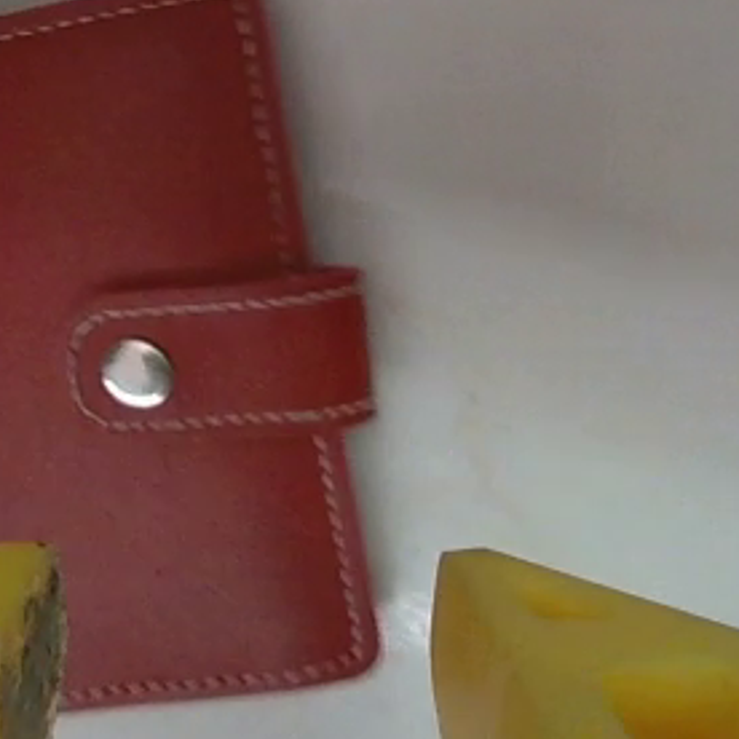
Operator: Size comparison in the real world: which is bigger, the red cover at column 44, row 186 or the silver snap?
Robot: the red cover
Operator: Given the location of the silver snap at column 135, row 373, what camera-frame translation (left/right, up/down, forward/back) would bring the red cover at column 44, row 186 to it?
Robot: right 13 millimetres, then down 26 millimetres, then back 2 millimetres
